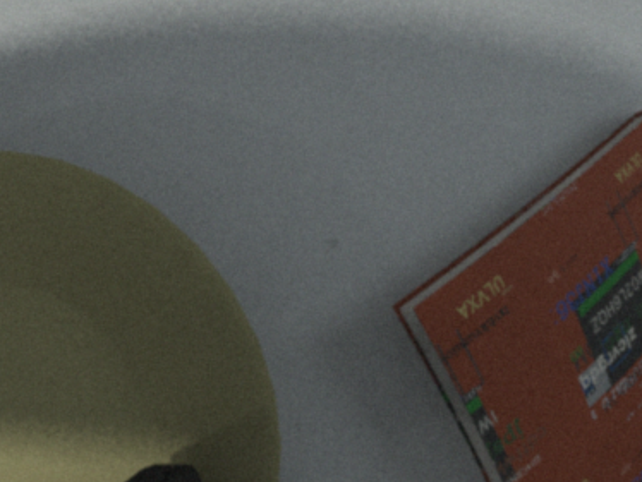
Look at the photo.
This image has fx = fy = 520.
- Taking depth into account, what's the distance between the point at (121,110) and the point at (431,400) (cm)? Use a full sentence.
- A straight line from the point at (121,110) to the point at (431,400) would be 14.2 cm long.
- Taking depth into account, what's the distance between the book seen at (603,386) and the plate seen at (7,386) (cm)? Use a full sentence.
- A straight line from the book seen at (603,386) to the plate seen at (7,386) would be 20.7 cm long.
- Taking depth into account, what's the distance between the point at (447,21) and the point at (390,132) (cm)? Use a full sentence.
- A straight line from the point at (447,21) to the point at (390,132) would be 5.5 cm long.
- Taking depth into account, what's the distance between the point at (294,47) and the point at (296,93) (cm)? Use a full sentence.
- A straight line from the point at (294,47) to the point at (296,93) would be 1.7 cm long.
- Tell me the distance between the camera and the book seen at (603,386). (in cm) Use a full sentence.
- The depth at the book seen at (603,386) is 17.0 cm.
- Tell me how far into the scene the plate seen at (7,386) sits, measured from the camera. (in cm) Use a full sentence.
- The distance from the camera to the plate seen at (7,386) is 13.5 cm.
